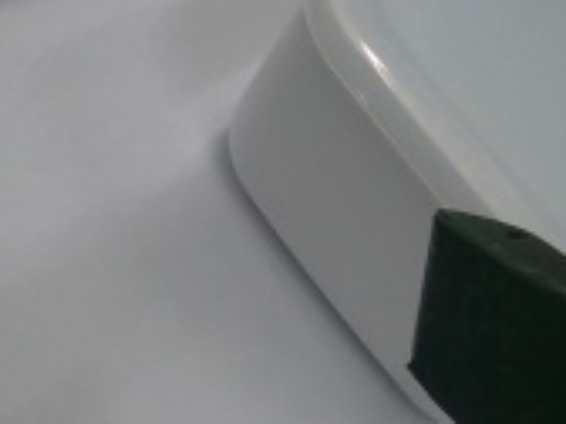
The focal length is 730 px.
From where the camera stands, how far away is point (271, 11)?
0.255 meters

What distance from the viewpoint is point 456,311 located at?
0.103 metres

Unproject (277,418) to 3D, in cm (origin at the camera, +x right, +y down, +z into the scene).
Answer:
(-0.1, 5.0, 17.5)

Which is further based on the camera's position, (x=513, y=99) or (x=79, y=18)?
(x=79, y=18)

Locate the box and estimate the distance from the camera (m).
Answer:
(544,159), 0.172 m

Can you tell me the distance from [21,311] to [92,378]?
0.072ft

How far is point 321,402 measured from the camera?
0.603 feet

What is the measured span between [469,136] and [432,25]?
0.030 m

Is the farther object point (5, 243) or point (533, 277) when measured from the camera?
point (5, 243)

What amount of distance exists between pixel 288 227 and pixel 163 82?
5.8 cm

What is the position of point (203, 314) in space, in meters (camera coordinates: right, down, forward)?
(-0.020, 0.025, 0.180)

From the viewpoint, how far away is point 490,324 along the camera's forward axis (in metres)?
0.097

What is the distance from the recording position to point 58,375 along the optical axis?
152 millimetres

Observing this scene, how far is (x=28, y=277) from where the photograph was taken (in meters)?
0.161

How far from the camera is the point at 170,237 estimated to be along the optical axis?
18.7 cm

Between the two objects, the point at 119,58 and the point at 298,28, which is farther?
the point at 119,58

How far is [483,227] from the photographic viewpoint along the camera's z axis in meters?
0.106

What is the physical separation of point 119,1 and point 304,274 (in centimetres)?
10.1
